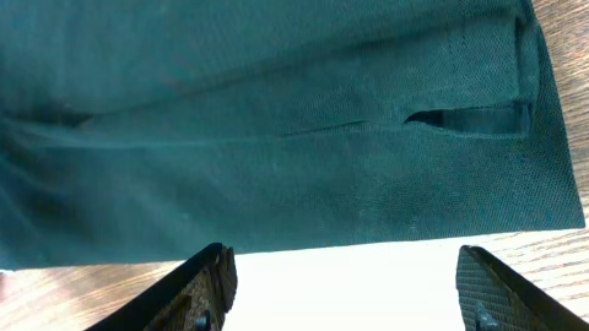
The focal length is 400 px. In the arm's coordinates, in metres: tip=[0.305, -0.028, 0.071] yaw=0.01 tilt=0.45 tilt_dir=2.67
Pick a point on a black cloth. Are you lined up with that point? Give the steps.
Black cloth: pixel (258, 80)
Where the gripper would land: (424, 160)
Error right in the image ≈ -0.085 m
Error up in the image ≈ 0.029 m
Image right, in the arm's axes = (cos(yaw), sin(yaw)) = (cos(0.01), sin(0.01)) = (1.000, 0.010)
Image up, in the arm's axes = (-sin(yaw), cos(yaw)) = (-0.010, 1.000)
Move = error right × image right + error up × image up = -0.085 × (1.000, 0.010) + 0.029 × (-0.010, 1.000) = (-0.085, 0.028) m
Target = tip + move = (0.305, -0.028) + (-0.085, 0.028) = (0.220, 0.000) m
Distance to move = √((-0.085)² + 0.028²) = 0.089 m
Lined up (within 0.02 m)? 0.089 ≥ 0.02, so no
